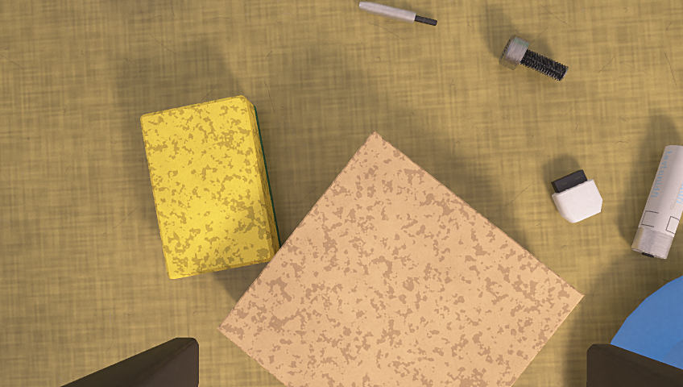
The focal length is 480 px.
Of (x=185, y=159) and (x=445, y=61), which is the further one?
(x=445, y=61)

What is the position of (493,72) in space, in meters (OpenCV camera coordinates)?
(0.095, -0.076, 0.298)

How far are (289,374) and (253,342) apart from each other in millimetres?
25

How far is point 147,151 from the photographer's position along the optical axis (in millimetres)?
276

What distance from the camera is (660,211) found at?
27.6cm

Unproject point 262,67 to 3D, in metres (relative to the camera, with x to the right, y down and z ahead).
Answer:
(-0.050, -0.080, 0.304)

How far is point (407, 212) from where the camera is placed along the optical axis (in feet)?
0.816

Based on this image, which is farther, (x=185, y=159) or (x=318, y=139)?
(x=318, y=139)

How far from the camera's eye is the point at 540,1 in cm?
29.8

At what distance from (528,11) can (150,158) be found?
246mm

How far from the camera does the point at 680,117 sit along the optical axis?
292 millimetres

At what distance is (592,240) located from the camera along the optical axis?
0.293m

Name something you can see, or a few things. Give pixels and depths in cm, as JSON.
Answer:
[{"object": "box", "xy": [398, 289], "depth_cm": 24.8}, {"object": "bolt", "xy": [530, 59], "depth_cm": 28.4}, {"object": "sponge", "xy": [210, 186], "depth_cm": 27.4}, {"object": "plug", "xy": [576, 197], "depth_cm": 28.3}, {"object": "battery", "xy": [662, 206], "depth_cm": 27.6}]

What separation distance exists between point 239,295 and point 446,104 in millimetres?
177

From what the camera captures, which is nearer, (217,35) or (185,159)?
(185,159)

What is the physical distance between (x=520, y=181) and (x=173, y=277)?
216 mm

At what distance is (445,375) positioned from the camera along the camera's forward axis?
0.246 m

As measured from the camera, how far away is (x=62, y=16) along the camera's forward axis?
31.1 centimetres
